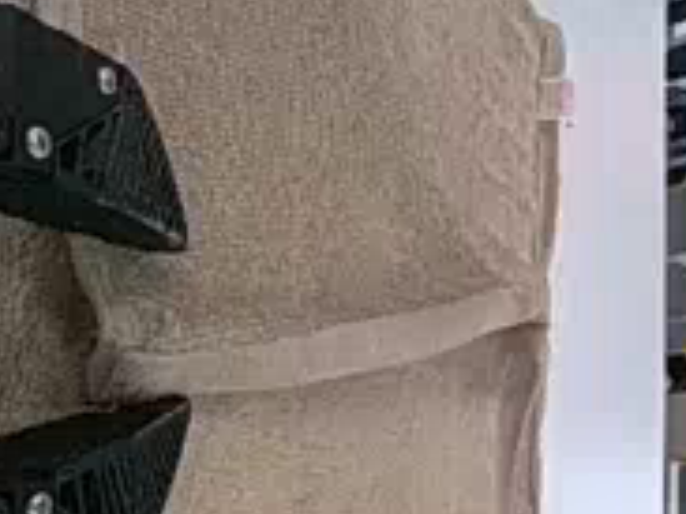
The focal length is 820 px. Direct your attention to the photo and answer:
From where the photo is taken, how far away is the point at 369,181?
0.979ft

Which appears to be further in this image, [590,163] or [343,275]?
[590,163]

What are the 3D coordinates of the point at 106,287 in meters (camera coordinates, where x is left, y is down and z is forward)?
(0.059, 0.008, 0.218)

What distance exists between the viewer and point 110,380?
0.698 feet

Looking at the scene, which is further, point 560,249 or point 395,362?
point 560,249

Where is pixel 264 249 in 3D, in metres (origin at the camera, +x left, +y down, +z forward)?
(0.023, -0.002, 0.261)

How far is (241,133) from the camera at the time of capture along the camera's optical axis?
26.1 cm

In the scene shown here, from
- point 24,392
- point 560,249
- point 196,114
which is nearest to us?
point 24,392

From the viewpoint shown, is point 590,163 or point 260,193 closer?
point 260,193

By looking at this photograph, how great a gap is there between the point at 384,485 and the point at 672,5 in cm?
209.5

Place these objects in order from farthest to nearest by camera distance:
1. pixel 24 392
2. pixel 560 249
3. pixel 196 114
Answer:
pixel 560 249
pixel 196 114
pixel 24 392

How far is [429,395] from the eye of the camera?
30.9 cm

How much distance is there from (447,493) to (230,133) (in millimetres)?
156

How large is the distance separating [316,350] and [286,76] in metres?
0.091

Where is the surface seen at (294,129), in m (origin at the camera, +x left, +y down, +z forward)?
(0.015, -0.041, 0.277)

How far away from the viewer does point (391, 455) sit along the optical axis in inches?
11.38

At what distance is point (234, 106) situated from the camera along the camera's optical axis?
0.260 metres

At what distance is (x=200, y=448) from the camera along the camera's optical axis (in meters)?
0.234

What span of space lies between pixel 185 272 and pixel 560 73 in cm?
27.4

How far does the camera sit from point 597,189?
1.597 feet

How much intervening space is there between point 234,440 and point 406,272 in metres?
0.095

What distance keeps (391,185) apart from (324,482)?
10.9 cm

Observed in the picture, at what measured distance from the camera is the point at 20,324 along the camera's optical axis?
0.203 m
